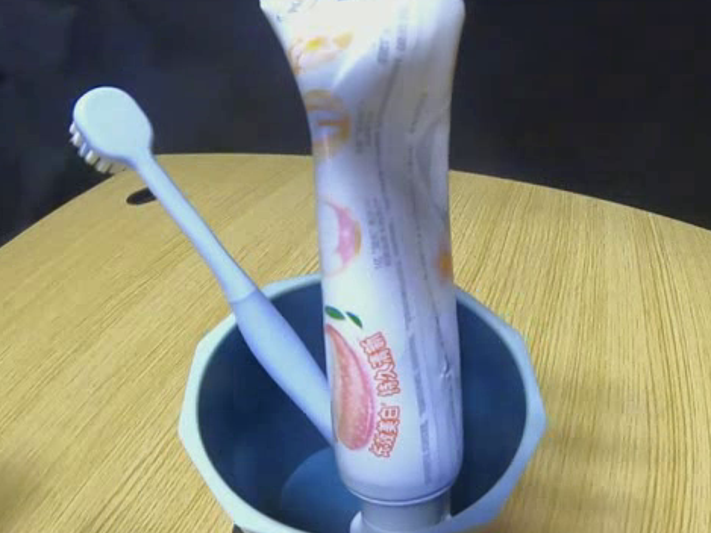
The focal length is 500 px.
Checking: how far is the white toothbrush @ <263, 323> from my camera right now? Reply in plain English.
The camera sees the white toothbrush @ <263, 323> at a depth of 12.1cm.
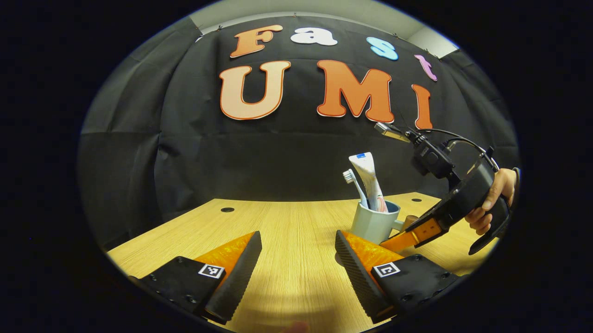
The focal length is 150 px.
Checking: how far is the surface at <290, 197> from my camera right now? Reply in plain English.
The camera sees the surface at <290, 197> at a depth of 60.1cm.
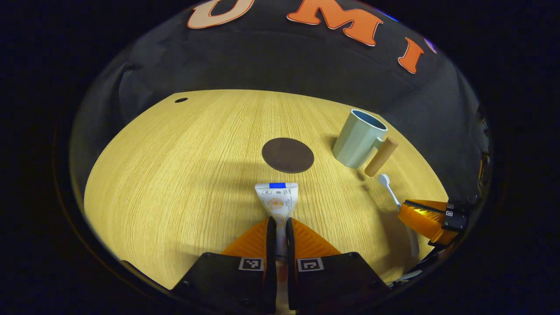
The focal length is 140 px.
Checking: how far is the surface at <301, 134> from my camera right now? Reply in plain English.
The camera sees the surface at <301, 134> at a depth of 28.7cm.
